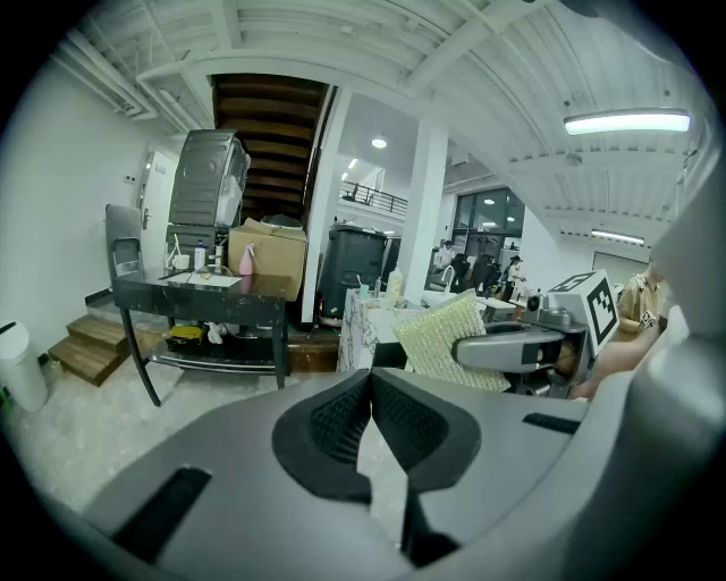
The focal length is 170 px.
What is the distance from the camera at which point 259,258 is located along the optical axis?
105.8 centimetres

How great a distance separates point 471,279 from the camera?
2958 mm

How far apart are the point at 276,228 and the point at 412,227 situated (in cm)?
129.8

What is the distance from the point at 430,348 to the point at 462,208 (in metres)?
6.995

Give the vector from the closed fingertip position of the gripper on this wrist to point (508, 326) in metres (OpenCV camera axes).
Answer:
(0.164, -0.006, 0.057)

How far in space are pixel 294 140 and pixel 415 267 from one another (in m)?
2.176

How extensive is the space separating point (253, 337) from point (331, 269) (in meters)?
0.927

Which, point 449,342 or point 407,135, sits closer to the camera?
point 449,342

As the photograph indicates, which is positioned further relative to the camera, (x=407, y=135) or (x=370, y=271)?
(x=407, y=135)

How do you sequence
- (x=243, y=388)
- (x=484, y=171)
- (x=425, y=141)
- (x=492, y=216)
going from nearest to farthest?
(x=243, y=388) → (x=425, y=141) → (x=484, y=171) → (x=492, y=216)

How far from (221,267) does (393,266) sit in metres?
1.538

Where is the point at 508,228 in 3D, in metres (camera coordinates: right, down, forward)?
(4.292, -1.746, 4.096)

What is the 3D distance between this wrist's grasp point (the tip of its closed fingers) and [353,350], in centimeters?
105.8

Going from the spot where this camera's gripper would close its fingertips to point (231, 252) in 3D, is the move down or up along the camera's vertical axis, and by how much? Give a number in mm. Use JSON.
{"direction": "up", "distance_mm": 290}

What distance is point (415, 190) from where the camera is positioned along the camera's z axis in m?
1.467

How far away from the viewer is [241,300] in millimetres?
659

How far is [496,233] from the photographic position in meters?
4.431

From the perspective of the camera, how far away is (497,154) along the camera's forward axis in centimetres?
174.3

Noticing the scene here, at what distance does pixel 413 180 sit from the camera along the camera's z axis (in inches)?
59.02

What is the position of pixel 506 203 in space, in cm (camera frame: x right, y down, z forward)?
(434.0, -256.2, 407.2)

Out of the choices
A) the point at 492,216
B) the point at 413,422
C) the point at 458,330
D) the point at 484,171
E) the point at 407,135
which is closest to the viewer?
the point at 413,422

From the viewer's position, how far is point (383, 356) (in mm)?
1042

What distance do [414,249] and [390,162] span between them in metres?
3.264

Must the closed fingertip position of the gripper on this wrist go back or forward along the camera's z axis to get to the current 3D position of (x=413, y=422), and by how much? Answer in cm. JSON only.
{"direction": "back", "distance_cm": 4.6}

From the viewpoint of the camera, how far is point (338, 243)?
159.6 cm

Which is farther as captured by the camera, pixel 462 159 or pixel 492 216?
pixel 492 216

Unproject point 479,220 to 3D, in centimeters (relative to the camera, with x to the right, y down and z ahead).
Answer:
(388.3, -225.9, 499.6)
